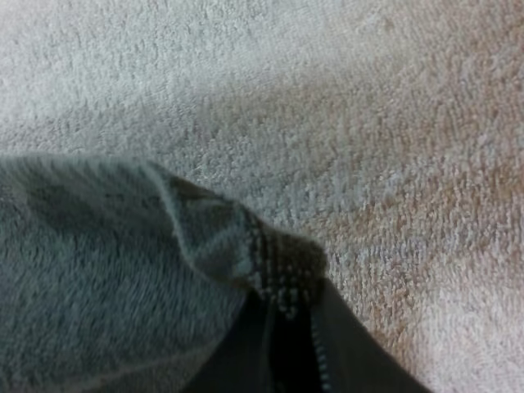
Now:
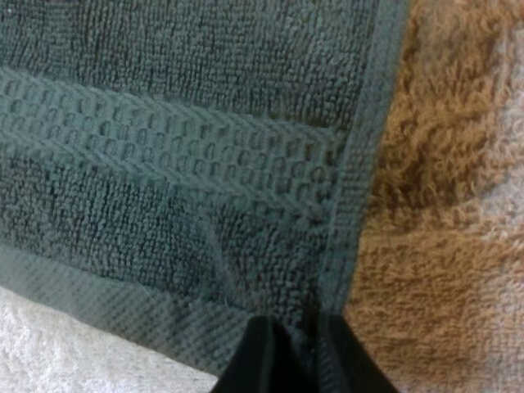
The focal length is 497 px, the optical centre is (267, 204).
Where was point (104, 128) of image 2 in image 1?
out of view
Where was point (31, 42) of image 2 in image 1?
out of view
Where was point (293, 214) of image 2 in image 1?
out of view
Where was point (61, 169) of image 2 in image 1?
out of view
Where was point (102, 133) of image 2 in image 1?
out of view
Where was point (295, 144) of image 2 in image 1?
out of view
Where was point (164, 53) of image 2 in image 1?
out of view
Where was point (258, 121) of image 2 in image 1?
out of view
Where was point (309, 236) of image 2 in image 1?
out of view
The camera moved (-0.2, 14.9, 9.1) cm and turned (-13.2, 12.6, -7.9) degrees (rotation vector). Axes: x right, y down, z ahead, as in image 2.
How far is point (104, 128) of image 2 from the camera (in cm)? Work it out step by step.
Match in image 1: out of view, so can't triangulate
Depth by eye: about 15.1 cm
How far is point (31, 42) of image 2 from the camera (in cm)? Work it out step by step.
Match in image 1: out of view, so can't triangulate
Depth by eye: about 15.6 cm
